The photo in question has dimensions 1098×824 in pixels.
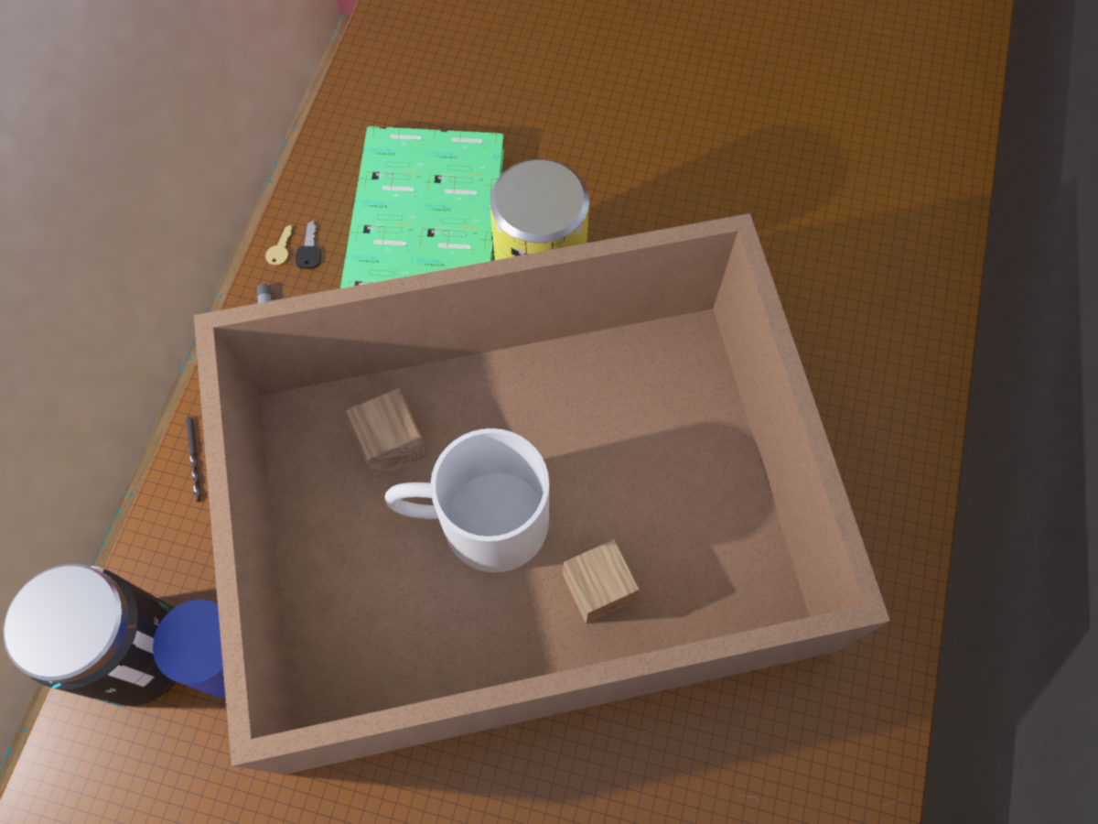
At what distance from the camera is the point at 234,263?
1.56 meters

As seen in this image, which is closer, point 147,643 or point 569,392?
point 147,643

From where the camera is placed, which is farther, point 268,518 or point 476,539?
point 268,518

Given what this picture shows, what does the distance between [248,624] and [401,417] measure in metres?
0.19

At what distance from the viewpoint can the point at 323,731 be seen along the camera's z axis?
0.57 m

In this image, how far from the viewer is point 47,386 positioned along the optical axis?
1.18 meters

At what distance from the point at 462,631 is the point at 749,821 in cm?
23.6

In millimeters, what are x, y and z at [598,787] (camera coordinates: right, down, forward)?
(34, 258, 675)

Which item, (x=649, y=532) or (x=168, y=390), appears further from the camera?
(x=168, y=390)

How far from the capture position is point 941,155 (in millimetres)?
877

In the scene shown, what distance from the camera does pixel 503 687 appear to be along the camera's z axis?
58.4 cm

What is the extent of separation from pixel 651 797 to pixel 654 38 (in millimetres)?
668

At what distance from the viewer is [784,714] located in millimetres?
694

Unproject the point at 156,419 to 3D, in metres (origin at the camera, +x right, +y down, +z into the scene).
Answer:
(-0.583, 0.012, 1.457)

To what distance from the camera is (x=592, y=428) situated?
2.537 feet

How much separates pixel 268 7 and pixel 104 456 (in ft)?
2.34

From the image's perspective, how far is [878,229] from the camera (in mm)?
847
